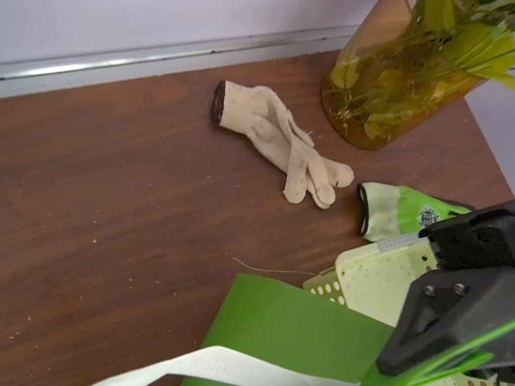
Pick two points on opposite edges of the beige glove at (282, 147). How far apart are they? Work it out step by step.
Real span: about 21.6 cm
Opposite edges: (218, 83), (334, 200)
Apparent span = sqrt((334 - 218)^2 + (200 - 83)^2) = 165 px
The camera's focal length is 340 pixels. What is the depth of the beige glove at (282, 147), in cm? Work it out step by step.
Depth = focal length * real span / apparent span = 340 * 21.6 / 165 = 44.5 cm
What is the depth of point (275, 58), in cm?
51.6
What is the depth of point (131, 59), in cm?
43.1
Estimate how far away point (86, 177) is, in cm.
37.6
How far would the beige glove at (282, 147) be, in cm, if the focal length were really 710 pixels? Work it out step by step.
Depth = focal length * real span / apparent span = 710 * 21.6 / 165 = 92.9 cm
